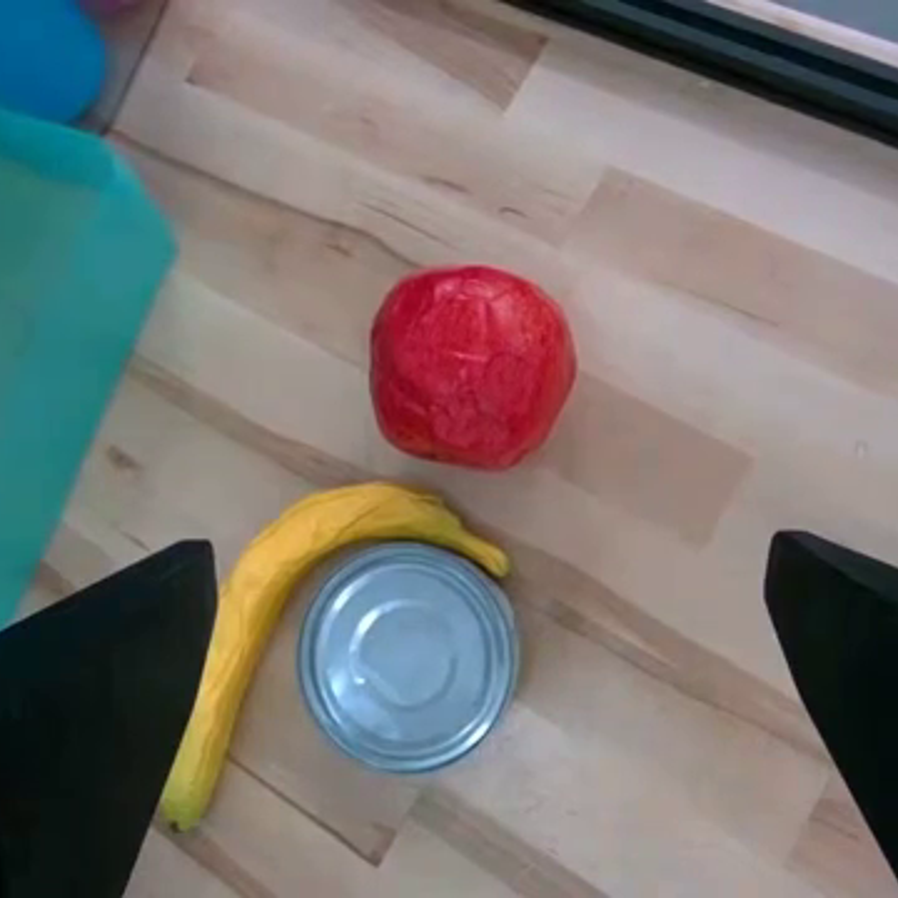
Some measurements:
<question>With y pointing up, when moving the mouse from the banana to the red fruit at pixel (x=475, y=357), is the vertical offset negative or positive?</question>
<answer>positive</answer>
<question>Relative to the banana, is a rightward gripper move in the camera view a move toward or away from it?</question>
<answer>away from</answer>
